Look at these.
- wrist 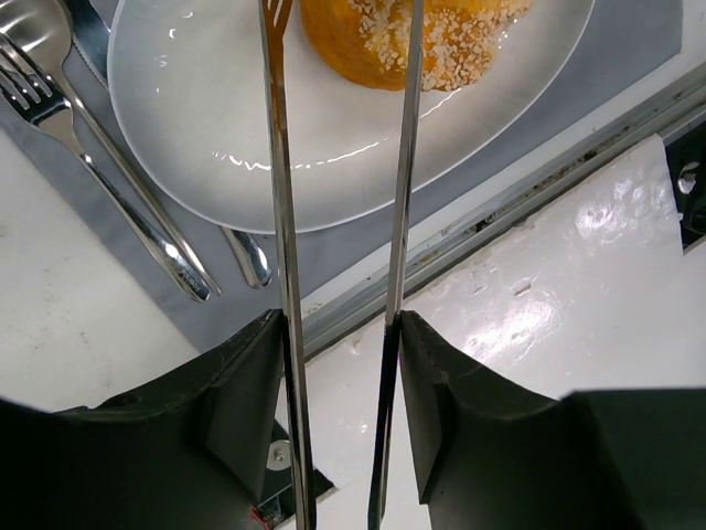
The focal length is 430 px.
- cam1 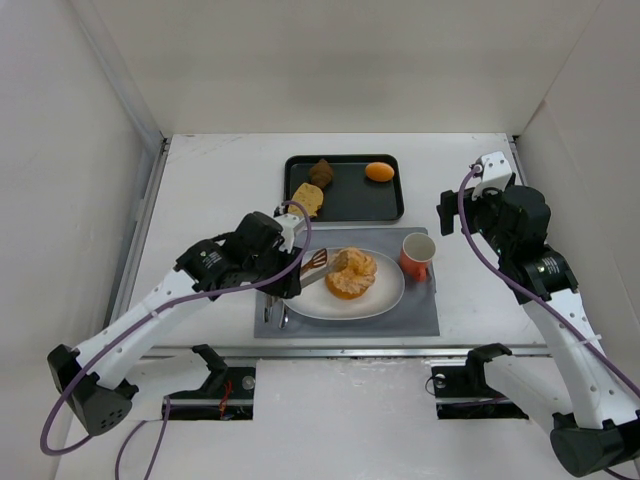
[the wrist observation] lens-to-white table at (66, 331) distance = 28.6 centimeters.
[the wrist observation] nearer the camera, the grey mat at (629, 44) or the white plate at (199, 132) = The white plate.
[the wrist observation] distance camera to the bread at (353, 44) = 21.8 centimeters.
